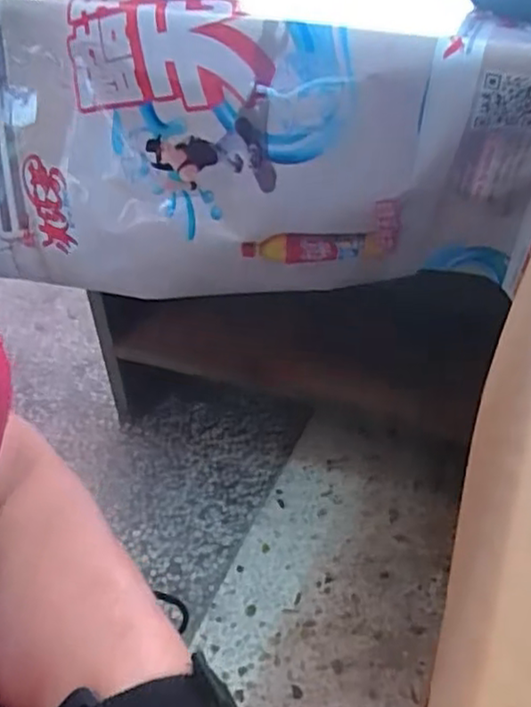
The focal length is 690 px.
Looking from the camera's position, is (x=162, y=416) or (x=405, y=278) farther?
(x=162, y=416)

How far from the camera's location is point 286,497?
1.204m

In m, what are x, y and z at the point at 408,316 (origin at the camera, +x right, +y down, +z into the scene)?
(0.204, -0.053, 0.979)

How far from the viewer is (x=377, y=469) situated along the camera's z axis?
4.061 feet

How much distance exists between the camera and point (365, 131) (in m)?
0.753

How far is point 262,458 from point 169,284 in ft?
1.486

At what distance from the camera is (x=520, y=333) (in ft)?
1.464

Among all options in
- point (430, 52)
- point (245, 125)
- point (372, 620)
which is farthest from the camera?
point (372, 620)

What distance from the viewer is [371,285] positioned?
960 mm

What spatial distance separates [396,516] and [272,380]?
1.039 feet

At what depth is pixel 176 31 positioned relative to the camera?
76.8 centimetres

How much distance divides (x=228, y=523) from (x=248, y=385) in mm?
240

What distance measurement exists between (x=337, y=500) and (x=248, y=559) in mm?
186

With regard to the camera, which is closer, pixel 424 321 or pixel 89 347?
pixel 424 321

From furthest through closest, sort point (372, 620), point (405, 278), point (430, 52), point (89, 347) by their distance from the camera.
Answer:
point (89, 347), point (372, 620), point (405, 278), point (430, 52)

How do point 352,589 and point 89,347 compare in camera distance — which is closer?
point 352,589

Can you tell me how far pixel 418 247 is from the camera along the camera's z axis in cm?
88.3

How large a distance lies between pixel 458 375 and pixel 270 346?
290 millimetres

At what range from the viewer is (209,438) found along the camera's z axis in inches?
51.78

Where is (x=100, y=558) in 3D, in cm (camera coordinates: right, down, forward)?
(-6.5, 8.1, 27.3)

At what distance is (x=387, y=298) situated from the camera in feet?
3.169

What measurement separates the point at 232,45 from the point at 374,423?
74.2 cm

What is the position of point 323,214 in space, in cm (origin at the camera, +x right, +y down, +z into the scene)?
(7.1, -16.8, 82.9)
